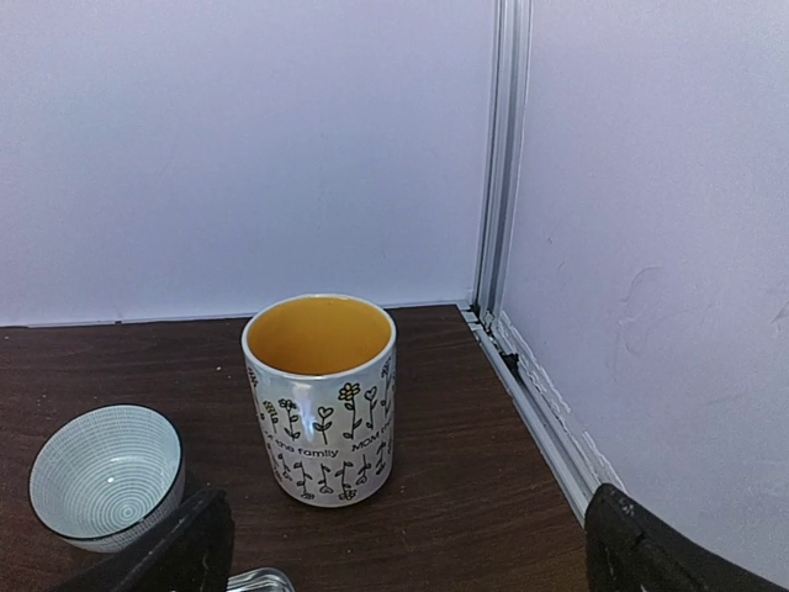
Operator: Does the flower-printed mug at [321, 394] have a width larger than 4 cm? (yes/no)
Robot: yes
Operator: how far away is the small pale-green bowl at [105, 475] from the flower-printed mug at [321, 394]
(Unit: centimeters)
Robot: 18.8
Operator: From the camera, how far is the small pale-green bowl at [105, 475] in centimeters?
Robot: 22.5
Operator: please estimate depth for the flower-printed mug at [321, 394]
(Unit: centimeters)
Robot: 20.1
